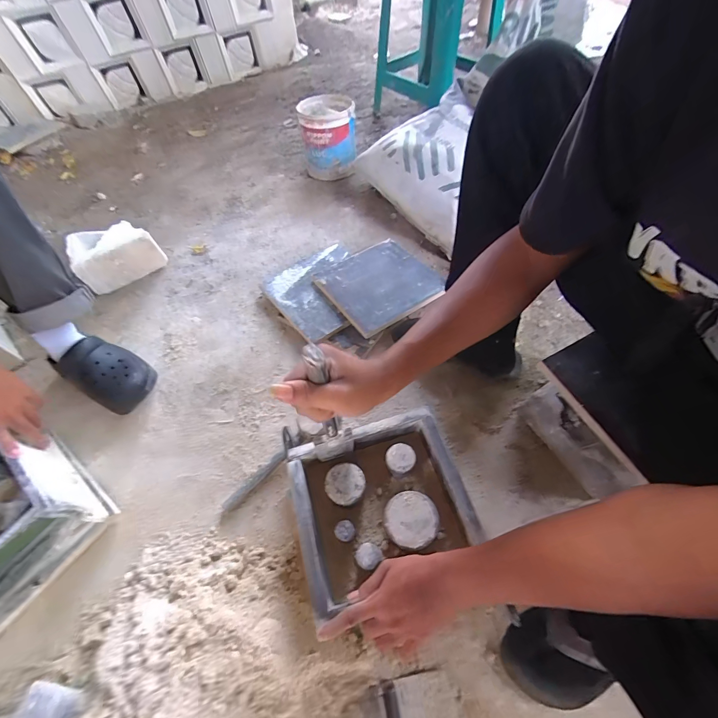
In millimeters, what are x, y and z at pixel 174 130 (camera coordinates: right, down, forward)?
(-695, -860, 1265)

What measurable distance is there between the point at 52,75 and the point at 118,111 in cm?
22.1

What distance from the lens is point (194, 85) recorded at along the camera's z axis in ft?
5.38

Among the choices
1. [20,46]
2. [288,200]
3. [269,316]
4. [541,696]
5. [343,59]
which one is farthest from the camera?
[343,59]

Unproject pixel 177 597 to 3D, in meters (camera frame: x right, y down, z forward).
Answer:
(-0.271, 0.356, 0.501)

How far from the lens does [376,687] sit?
0.46m

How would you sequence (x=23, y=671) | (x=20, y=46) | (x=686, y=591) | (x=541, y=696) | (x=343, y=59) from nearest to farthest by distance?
1. (x=686, y=591)
2. (x=541, y=696)
3. (x=23, y=671)
4. (x=20, y=46)
5. (x=343, y=59)

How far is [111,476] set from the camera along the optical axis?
625mm

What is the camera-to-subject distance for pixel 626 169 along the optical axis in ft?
0.80

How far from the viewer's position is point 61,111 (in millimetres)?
1426

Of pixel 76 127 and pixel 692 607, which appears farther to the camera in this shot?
pixel 76 127

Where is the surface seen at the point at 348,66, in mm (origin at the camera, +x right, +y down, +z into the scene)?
(-57, -1514, 1740)

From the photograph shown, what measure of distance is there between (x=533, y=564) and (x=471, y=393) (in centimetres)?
42.9

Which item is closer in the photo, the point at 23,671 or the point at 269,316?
the point at 23,671

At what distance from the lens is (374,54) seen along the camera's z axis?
1.76 m

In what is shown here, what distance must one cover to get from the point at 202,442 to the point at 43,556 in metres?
0.27

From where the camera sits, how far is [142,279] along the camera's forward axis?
0.90 metres

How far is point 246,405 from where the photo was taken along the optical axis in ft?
2.30

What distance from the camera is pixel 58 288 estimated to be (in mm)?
569

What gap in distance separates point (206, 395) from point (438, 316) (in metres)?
0.55

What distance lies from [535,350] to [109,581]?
2.920ft

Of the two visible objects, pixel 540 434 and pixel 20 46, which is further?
pixel 20 46

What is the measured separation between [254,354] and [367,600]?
0.53 m
